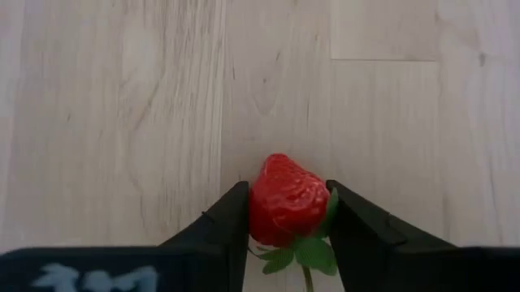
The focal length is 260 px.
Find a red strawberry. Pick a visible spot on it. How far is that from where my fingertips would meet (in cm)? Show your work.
Where the fingertips would meet: pixel (286, 192), depth: about 10.9 cm
Red strawberry: pixel (289, 197), depth: about 8.9 cm
Ahead = object depth - fingertip depth = 8.9 - 10.9 = -2.0 cm
Right of the fingertips: about -0.1 cm
Down from the fingertips: about -0.2 cm
Total distance = sqrt(ahead^2 + right^2 + down^2) = sqrt((-2.0)^2 + (-0.1)^2 + (-0.2)^2) = 2.0 cm
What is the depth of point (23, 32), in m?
0.130
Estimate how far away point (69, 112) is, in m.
0.126
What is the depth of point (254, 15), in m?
0.130
